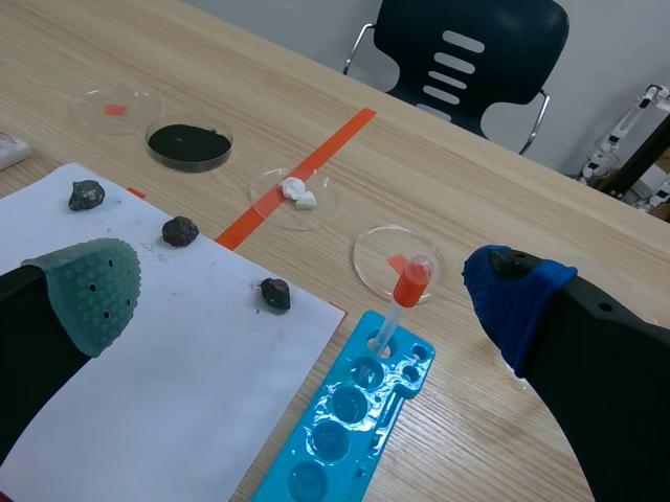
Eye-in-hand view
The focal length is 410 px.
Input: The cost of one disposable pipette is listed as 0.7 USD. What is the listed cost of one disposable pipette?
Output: 0.7 USD
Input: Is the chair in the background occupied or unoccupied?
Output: Unoccupied
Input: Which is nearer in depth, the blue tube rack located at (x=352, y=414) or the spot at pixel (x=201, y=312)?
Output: blue tube rack located at (x=352, y=414)
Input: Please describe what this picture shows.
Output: Two robotic gripper fingers with rubbery tips, one green and one blue, extend over a wooden table holding dark lumps on white paper, several clear dishes, and a blue rack containing a dropper, with a dark chair behind.
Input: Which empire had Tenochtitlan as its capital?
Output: Tenochtitlan was the capital of the Aztec Empire.
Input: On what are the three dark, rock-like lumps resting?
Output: A sheet of white paper
